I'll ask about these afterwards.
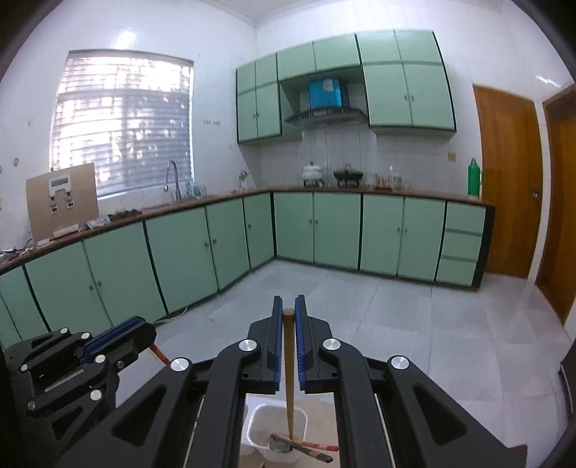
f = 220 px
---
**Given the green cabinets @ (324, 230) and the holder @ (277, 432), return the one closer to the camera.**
the holder

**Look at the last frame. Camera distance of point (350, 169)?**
around 200 centimeters

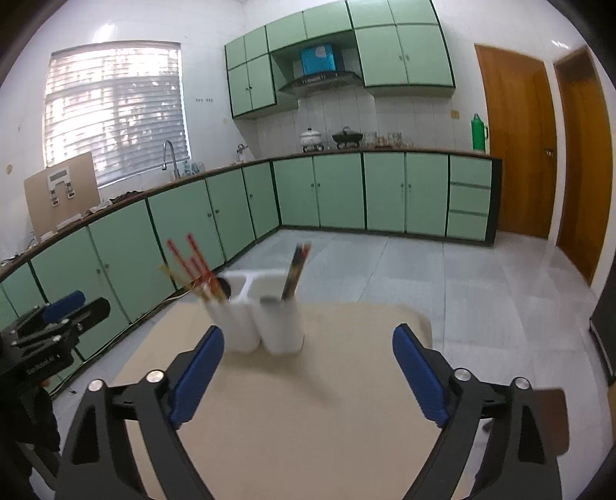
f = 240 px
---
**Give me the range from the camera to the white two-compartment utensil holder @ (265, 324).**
around 33 centimeters

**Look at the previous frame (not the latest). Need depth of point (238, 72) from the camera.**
around 207 centimeters

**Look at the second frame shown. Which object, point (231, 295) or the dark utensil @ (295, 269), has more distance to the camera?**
point (231, 295)

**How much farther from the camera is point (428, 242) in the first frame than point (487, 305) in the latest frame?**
52 centimeters

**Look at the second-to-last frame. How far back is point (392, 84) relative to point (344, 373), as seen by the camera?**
around 129 centimeters

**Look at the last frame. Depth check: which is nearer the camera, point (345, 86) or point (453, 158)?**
point (453, 158)

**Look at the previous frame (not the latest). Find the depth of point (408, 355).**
around 98 centimeters

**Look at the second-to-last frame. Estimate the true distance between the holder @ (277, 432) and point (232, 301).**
around 150 centimeters

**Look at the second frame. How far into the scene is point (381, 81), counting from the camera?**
around 146 centimeters

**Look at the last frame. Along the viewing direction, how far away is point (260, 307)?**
around 31 centimeters

